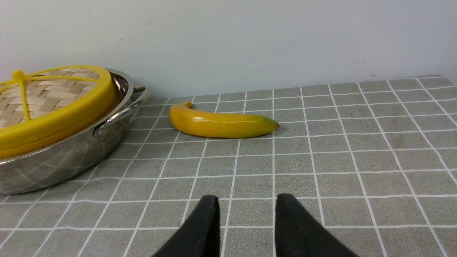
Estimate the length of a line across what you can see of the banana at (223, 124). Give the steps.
Physical size ≈ 16.4 cm
Edges: (168, 113), (268, 133)
Size in the image = √((268 − 168)² + (133 − 113)²) = 102 px
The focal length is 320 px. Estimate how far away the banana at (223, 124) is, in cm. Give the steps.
Depth = focal length × physical size / size in the image = 320 × 16.4 / 102 = 51.5 cm
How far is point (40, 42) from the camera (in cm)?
58.3
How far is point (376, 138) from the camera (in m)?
0.435
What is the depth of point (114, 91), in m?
0.472
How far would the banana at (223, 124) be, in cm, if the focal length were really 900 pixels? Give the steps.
Depth = focal length × physical size / size in the image = 900 × 16.4 / 102 = 144.7 cm
